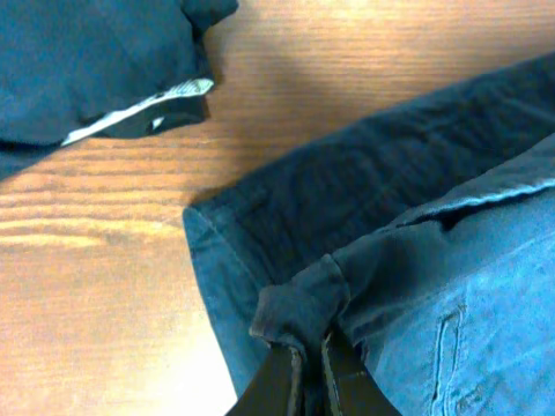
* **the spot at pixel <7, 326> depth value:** 26.6 cm.
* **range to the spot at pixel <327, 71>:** 29.5 cm.
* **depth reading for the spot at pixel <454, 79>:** 29.3 cm.
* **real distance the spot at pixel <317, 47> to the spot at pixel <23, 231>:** 25.4 cm.
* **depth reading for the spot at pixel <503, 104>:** 27.5 cm.
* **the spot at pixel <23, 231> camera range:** 27.6 cm.
